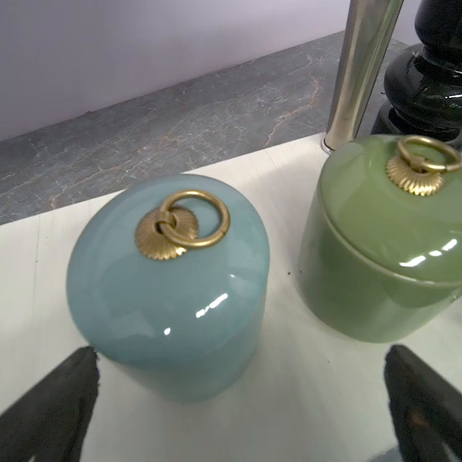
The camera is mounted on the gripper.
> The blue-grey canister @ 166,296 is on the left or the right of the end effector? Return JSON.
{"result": "left"}
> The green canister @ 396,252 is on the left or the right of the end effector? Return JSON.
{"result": "right"}
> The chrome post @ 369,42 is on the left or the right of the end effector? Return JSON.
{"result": "right"}
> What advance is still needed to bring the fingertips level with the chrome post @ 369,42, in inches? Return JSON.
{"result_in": 6.1}
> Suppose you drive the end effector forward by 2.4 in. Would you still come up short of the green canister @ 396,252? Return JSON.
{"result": false}
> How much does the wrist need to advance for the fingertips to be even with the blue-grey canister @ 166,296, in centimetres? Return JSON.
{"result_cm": 0.7}
